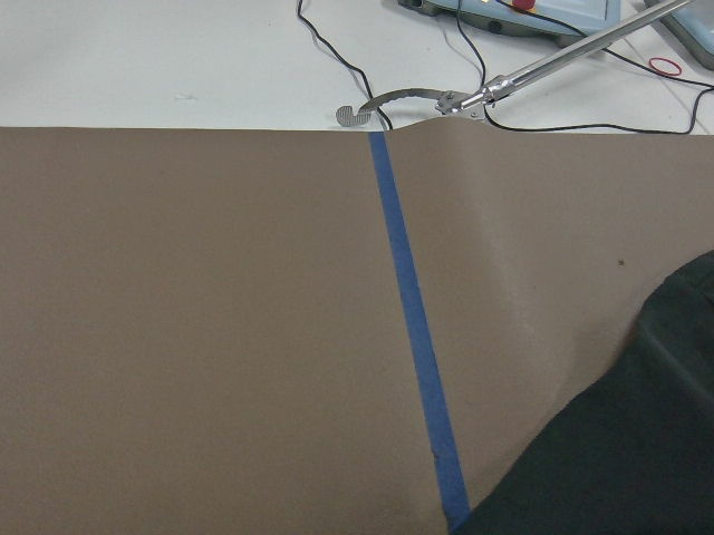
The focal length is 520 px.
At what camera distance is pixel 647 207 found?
31.7 centimetres

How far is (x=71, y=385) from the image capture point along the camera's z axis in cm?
21.2

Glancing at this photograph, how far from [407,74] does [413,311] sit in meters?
0.424

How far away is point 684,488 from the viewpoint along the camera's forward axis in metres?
0.200

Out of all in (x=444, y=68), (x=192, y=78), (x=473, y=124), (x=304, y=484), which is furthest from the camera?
(x=444, y=68)

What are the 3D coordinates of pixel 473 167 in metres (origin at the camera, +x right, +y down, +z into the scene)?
(0.072, -0.064, 0.322)

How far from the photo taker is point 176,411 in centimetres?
20.9

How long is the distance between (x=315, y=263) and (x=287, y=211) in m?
0.041

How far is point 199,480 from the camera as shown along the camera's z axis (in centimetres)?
19.2

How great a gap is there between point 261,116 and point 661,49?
1.800 ft

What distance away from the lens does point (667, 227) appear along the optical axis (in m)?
0.306

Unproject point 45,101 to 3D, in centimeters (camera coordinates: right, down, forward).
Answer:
(-30.0, -16.2, 49.6)

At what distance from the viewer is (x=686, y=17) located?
69.7 centimetres

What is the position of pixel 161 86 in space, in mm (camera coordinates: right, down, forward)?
(-201, -189, 531)

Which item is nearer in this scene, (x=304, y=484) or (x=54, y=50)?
(x=304, y=484)

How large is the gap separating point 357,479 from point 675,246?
22.7 centimetres

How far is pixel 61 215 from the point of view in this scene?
271 mm

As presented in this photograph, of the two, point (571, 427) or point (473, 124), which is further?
point (473, 124)

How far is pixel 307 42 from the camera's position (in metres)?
0.617

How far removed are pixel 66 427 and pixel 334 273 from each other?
0.132 m

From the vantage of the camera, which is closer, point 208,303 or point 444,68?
point 208,303

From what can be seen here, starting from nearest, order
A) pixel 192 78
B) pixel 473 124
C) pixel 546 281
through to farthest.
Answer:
pixel 546 281
pixel 473 124
pixel 192 78

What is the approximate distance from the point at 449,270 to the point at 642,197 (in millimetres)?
147
